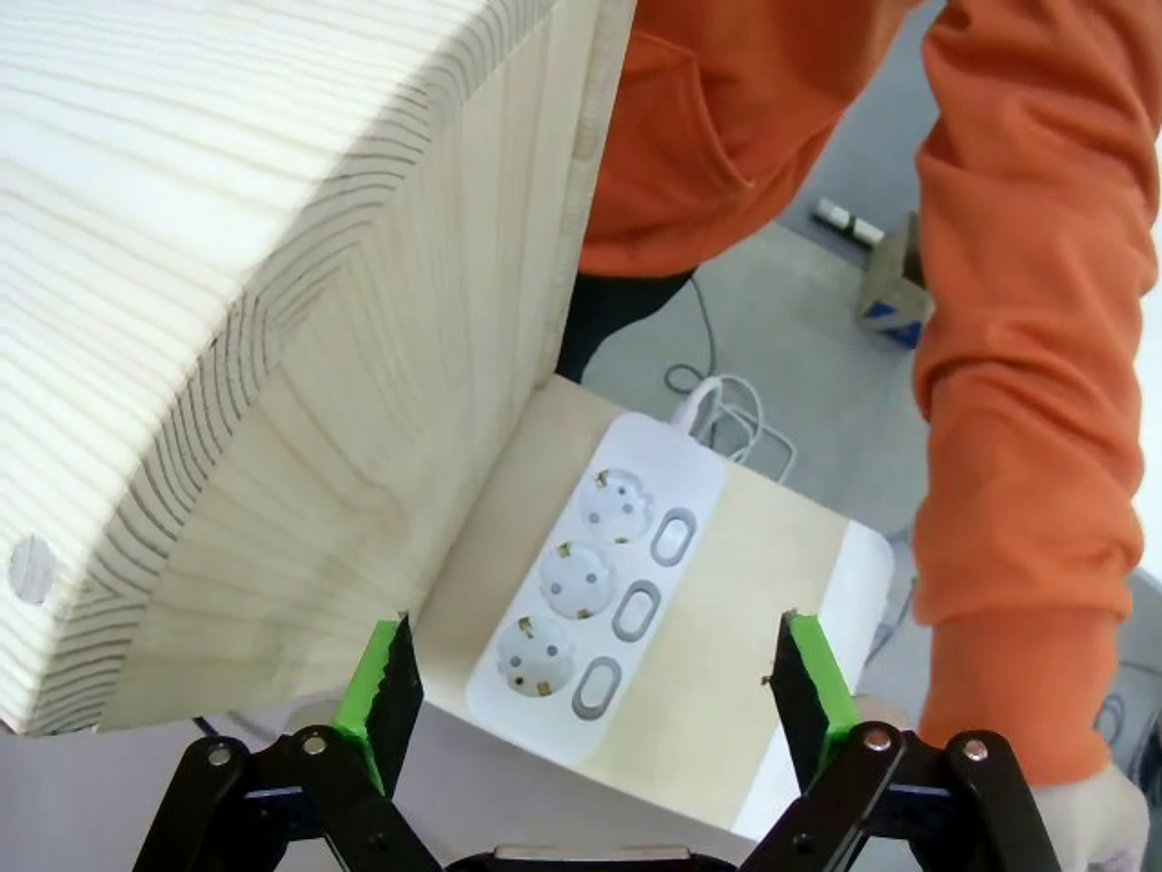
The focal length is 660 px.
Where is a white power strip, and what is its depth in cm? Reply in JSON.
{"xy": [554, 671], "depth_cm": 30.1}
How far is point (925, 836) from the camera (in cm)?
8.6
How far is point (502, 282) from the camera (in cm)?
19.3
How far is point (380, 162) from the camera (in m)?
0.09
